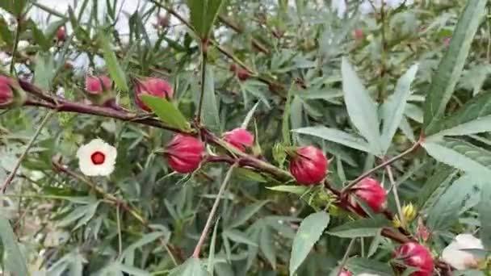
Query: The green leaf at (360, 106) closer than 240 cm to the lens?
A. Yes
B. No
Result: A. Yes
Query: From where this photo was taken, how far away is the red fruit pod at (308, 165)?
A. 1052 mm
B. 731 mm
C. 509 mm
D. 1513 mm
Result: A. 1052 mm
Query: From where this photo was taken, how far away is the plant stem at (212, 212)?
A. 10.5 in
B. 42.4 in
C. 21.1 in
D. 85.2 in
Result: B. 42.4 in
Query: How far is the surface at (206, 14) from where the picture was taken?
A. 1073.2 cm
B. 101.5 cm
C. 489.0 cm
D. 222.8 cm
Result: B. 101.5 cm
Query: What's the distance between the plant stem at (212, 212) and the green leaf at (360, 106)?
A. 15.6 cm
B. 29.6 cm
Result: A. 15.6 cm
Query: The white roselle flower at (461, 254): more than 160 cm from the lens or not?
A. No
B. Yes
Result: A. No
